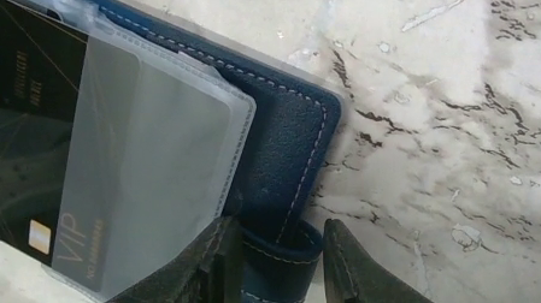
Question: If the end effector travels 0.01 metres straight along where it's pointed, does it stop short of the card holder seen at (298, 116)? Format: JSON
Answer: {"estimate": true}

